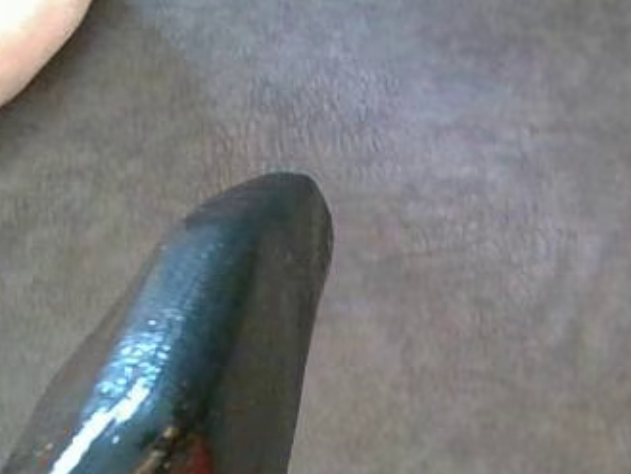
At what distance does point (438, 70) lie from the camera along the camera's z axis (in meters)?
0.336

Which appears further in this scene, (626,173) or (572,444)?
(626,173)

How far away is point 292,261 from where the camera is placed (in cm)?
8.2

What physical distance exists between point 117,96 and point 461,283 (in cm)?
15.5

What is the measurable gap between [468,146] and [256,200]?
253 mm

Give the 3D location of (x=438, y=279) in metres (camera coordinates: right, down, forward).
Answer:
(0.048, 0.016, 0.299)

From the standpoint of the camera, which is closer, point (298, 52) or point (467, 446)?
point (467, 446)

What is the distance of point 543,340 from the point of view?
0.296 m

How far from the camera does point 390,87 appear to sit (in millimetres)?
330

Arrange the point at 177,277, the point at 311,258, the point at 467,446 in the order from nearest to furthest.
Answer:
1. the point at 177,277
2. the point at 311,258
3. the point at 467,446

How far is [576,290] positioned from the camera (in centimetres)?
30.5

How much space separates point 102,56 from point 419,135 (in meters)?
0.133

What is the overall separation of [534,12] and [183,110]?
174mm

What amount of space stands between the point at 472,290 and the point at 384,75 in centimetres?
10.2

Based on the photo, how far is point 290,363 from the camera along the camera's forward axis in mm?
81

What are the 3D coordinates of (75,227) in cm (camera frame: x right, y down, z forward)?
(-8.7, -0.4, 29.9)

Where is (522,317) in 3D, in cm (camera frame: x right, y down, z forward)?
(8.2, 3.2, 29.8)

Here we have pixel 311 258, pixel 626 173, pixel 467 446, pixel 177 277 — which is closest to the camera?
pixel 177 277

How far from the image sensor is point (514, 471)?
0.282 meters

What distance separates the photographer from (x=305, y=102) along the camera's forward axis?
0.323 meters

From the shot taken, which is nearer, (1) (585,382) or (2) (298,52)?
(1) (585,382)

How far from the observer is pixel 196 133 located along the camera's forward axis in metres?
0.314

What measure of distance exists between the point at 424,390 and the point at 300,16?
171 mm
